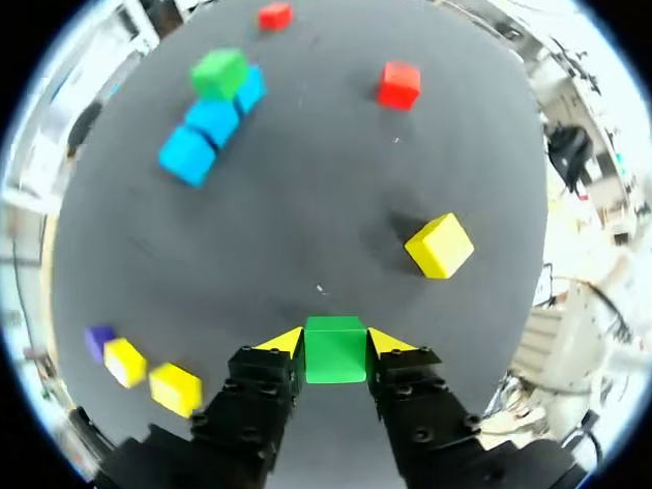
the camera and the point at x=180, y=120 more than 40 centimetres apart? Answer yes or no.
No.
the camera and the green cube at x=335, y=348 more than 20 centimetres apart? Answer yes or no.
No.
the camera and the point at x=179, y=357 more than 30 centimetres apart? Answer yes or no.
No.
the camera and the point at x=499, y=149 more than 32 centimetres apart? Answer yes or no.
No.
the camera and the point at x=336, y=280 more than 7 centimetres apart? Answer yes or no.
Yes.
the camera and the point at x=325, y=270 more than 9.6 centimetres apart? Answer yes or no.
Yes.
